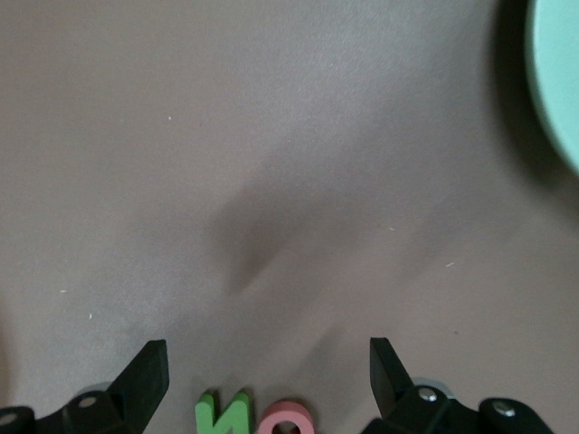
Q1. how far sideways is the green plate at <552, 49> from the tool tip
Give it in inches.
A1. The side-to-side move that centers the gripper on the green plate at <552, 49> is 5.7 in to the right.

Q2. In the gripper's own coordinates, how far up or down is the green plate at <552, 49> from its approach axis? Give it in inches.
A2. In the end effector's frame, the vertical correction needed to align with the green plate at <552, 49> is 5.7 in up.

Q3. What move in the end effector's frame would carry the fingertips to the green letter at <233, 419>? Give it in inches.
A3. Measured from the fingertips in the gripper's own frame, the green letter at <233, 419> lies 0.9 in to the left, 2.4 in down and 1.3 in forward.

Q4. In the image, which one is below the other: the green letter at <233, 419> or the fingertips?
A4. In the image, the green letter at <233, 419> is below the fingertips.

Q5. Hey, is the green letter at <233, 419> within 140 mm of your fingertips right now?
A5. Yes

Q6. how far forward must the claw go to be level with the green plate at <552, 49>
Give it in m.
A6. In the pointing direction, the distance still to close between the jaws and the green plate at <552, 49> is 0.029 m.

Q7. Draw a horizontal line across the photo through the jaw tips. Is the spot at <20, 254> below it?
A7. No.

